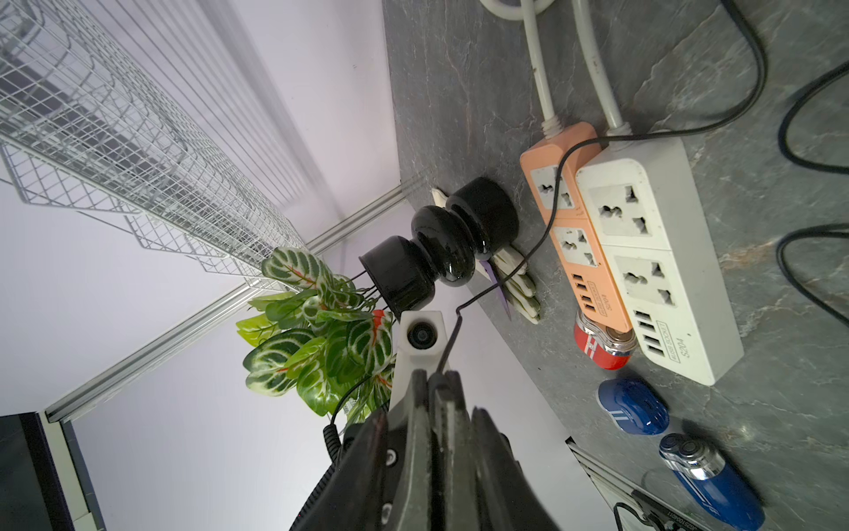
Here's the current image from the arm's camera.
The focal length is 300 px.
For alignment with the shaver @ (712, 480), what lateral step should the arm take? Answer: Right 24.6 centimeters.
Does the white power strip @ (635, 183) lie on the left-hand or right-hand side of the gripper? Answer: Right.
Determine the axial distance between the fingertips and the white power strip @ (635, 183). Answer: About 10.5 centimeters.
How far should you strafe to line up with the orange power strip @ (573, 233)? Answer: Right 11.3 centimeters.
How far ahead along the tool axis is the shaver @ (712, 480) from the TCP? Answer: About 9.0 centimeters.
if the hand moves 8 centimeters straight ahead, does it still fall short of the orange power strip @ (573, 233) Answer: Yep.
